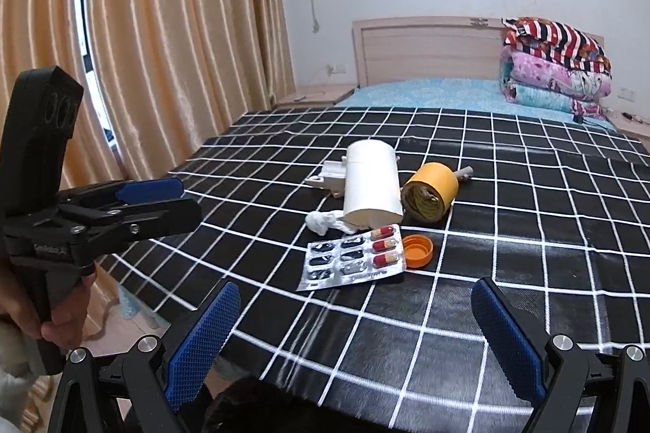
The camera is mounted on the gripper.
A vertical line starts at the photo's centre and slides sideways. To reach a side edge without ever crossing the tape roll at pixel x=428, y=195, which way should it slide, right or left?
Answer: Left
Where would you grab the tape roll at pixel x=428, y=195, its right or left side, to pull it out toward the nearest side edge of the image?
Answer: Right
